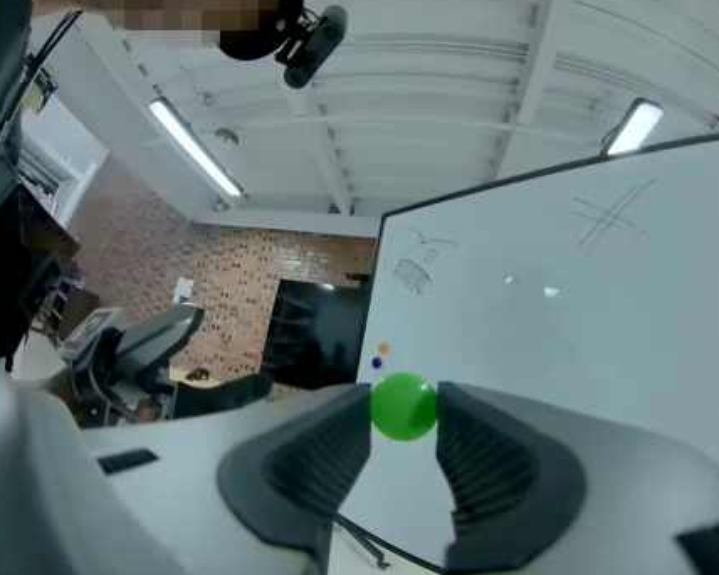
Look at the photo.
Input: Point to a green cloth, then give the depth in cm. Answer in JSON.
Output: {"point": null, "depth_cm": null}
Input: Give me the depth of point x=197, y=184. (in cm) Answer in JSON.
Output: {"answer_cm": 310.7}
Input: Depth estimate for the green magnet at x=404, y=404, please. (in cm) Answer in JSON.
Output: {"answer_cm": 10.5}
